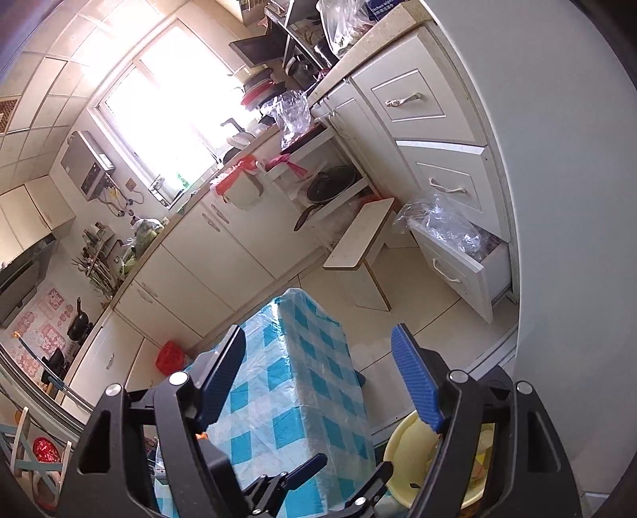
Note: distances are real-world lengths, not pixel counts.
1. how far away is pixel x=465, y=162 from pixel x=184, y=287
1542 mm
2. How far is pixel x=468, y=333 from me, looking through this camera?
622 mm
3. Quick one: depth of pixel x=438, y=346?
661 mm
